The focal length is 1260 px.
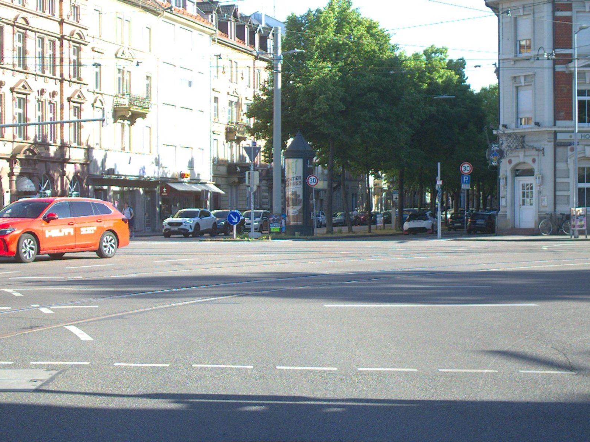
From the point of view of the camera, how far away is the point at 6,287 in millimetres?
19988

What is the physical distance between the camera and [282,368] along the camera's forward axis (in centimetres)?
1094

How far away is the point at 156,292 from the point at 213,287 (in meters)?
1.14

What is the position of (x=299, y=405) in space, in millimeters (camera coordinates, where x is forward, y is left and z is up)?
(9107, -31, -1322)

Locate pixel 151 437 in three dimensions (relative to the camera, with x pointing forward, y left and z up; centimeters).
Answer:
(784, 89, -134)

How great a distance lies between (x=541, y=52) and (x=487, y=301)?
140ft

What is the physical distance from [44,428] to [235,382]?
2.27 meters

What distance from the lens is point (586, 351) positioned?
12.5m

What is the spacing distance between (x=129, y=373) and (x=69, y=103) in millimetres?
64118

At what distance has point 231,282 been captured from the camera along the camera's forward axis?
21256mm

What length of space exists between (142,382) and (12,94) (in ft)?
193

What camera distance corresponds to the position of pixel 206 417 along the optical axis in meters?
8.53

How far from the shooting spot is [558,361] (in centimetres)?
1183

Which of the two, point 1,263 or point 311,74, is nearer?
point 1,263

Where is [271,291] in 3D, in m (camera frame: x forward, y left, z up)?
(19.00, 0.35, -1.06)

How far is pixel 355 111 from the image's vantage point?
70.5 metres

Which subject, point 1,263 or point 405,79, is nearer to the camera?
point 1,263

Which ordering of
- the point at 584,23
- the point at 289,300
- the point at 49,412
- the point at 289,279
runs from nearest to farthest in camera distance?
the point at 49,412, the point at 289,300, the point at 289,279, the point at 584,23

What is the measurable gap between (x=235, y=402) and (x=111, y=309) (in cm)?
722

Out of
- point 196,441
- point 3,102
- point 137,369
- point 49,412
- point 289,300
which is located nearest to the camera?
point 196,441

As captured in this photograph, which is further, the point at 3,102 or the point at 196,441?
the point at 3,102

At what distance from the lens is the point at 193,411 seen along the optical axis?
344 inches

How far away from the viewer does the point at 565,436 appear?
322 inches
